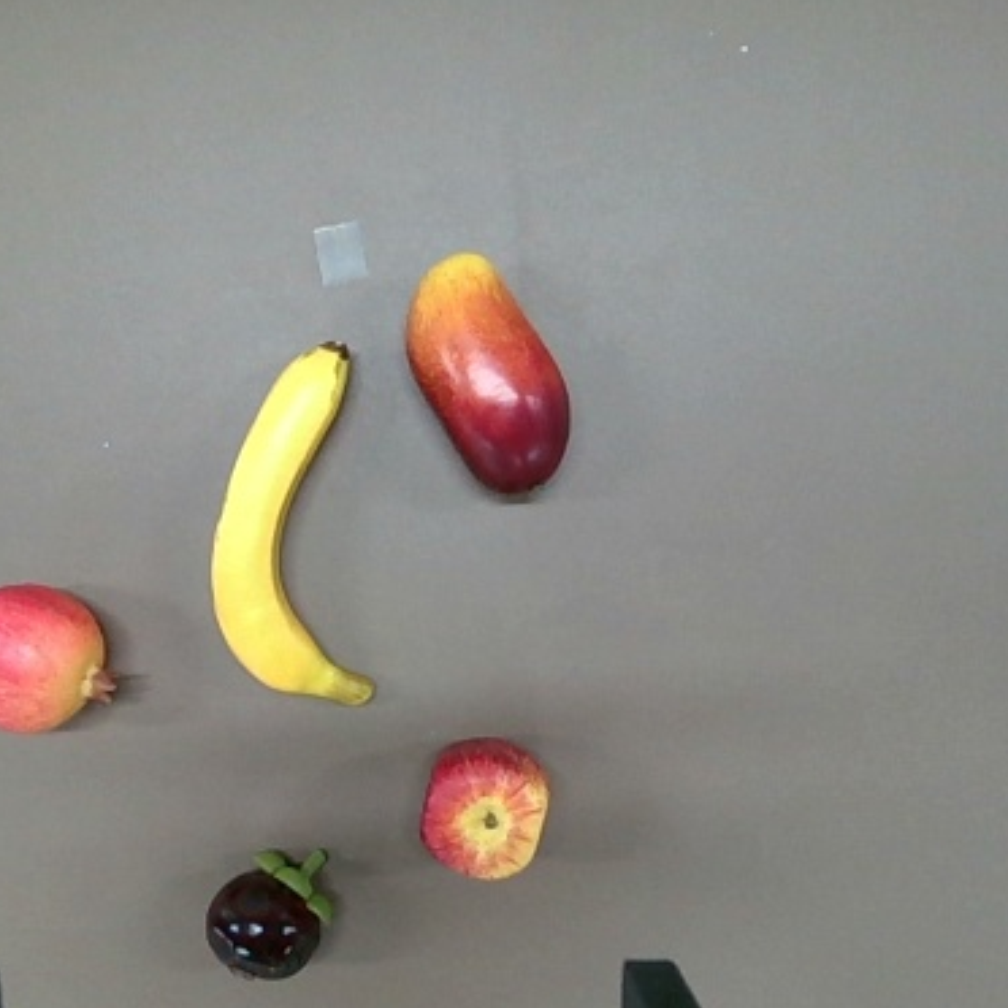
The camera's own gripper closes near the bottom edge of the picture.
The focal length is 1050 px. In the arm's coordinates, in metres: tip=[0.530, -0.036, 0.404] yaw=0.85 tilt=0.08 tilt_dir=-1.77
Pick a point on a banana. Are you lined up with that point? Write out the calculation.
Banana: pixel (275, 535)
Spot straight below the gripper: (418, 610)
Gap right in the image ≈ -0.073 m
Gap up in the image ≈ 0.044 m
Image right, in the arm's axes = (cos(yaw), sin(yaw)) = (cos(0.85), sin(0.85)) = (0.660, 0.751)
Image up, in the arm's axes = (-sin(yaw), cos(yaw)) = (-0.751, 0.660)
Move = gap right · image right + gap up · image up = -0.073 · (0.660, 0.751) + 0.044 · (-0.751, 0.660) = (-0.081, -0.026) m
New position = tip + move = (0.530, -0.036) + (-0.081, -0.026) = (0.449, -0.062) m
Distance to move = √((-0.081)² + (-0.026)²) = 0.085 m
Lined up (within 0.02 m)? 0.085 ≥ 0.02, so no
